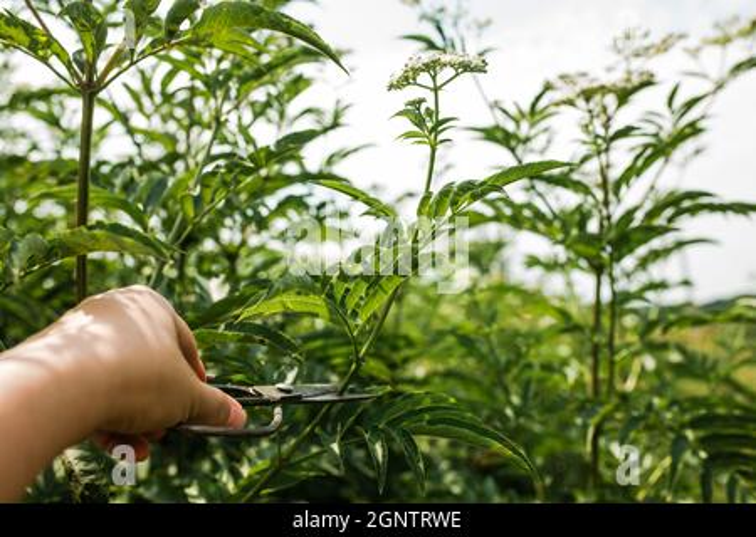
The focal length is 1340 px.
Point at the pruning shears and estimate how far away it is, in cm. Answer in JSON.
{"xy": [276, 403], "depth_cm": 102.5}
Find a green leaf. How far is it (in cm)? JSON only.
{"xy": [106, 242], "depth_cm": 107.3}
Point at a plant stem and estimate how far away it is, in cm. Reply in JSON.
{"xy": [365, 346], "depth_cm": 117.2}
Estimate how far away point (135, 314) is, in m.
0.88
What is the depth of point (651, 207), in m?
1.54
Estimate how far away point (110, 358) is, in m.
0.85
